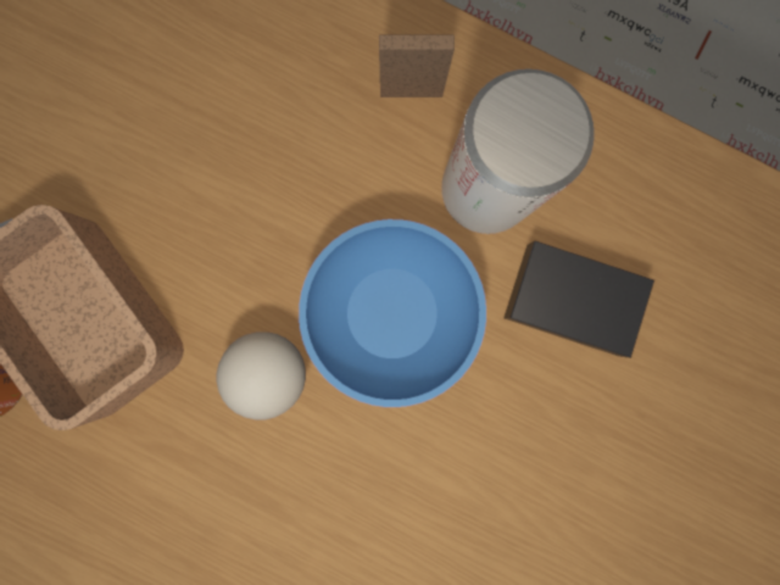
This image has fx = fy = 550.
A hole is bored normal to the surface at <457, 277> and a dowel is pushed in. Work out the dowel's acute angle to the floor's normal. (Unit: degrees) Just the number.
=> 61
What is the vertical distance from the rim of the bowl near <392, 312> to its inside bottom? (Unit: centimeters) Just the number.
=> 3.7
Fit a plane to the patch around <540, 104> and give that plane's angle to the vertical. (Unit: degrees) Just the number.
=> 90
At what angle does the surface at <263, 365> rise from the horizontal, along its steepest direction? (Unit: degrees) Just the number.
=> 23
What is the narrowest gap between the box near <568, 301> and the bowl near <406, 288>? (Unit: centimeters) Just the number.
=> 2.3
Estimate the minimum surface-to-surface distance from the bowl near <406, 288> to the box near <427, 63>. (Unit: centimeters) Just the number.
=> 9.7
